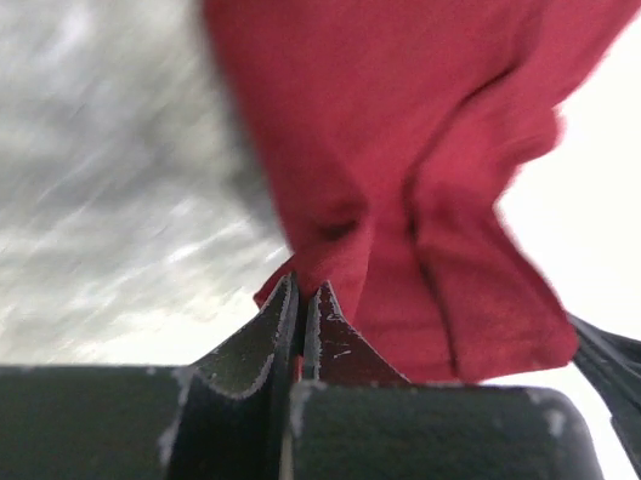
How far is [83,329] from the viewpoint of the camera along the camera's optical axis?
0.20 meters

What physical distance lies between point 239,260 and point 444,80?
5.26 inches

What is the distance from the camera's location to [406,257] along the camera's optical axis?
0.916 feet

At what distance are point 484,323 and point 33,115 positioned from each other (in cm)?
21.9

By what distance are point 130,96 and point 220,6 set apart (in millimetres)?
40

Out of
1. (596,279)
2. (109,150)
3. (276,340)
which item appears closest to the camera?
(276,340)

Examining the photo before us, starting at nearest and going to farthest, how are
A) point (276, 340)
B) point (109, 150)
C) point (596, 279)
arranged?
point (276, 340), point (109, 150), point (596, 279)

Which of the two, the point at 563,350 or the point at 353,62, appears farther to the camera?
the point at 563,350

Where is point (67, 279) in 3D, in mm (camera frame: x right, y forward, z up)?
(-96, 181, -15)

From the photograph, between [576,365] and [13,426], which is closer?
[13,426]

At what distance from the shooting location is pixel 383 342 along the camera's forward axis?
24.6cm

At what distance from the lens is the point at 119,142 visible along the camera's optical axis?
157mm

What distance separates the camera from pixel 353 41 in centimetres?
18.6

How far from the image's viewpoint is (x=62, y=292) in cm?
18.3

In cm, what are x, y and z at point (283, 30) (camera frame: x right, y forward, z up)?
(-1.3, 16.4, 7.3)

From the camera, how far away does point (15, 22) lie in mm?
120

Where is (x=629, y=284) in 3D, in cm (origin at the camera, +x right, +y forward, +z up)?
(46.1, 69.6, -6.6)

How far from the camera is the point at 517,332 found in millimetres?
248

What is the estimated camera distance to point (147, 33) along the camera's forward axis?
140 mm

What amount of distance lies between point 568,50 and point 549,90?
0.03m

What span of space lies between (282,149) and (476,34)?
0.366 ft

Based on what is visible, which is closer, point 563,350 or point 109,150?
point 109,150

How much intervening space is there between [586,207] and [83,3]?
0.53 m
